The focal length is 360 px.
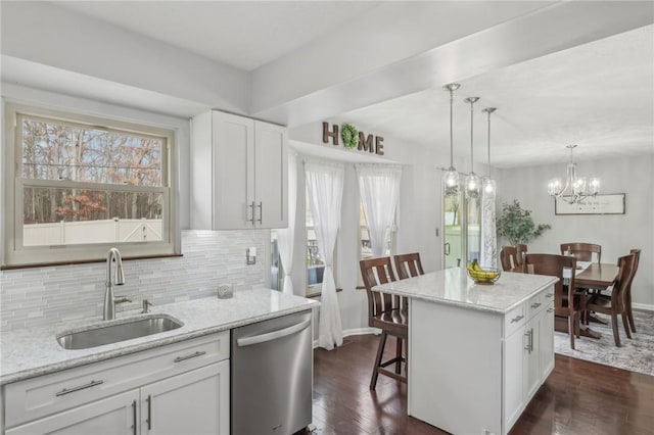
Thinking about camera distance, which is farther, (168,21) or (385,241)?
(385,241)

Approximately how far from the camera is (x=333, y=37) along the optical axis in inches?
78.9

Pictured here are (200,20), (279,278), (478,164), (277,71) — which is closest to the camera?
(200,20)

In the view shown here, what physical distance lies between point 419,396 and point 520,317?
3.04 feet

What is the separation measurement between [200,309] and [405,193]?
324cm

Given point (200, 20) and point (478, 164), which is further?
point (478, 164)

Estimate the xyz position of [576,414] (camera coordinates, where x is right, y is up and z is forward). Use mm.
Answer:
(1893, -1491, 2699)

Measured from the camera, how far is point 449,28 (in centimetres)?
155

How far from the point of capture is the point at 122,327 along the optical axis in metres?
2.11

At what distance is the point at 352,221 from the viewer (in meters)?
4.51

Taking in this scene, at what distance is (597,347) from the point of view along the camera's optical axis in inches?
157

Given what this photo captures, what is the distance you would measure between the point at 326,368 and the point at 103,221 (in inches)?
93.1

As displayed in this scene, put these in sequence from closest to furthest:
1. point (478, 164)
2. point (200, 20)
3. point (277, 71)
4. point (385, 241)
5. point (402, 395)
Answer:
point (200, 20)
point (277, 71)
point (402, 395)
point (385, 241)
point (478, 164)

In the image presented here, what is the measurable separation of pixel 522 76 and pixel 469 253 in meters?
4.20

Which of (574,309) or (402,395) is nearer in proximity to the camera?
(402,395)

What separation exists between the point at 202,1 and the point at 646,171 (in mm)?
7058

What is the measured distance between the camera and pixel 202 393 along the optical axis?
75.9 inches

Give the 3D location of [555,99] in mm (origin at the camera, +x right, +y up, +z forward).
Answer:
(1986, 1026, 3098)

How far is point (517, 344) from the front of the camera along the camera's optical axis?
2.44 m

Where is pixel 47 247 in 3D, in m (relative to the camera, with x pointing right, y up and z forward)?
(-1.62, -0.17, 2.06)

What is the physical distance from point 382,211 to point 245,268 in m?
2.18

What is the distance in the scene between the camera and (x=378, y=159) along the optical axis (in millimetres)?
4297

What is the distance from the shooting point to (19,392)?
55.3 inches
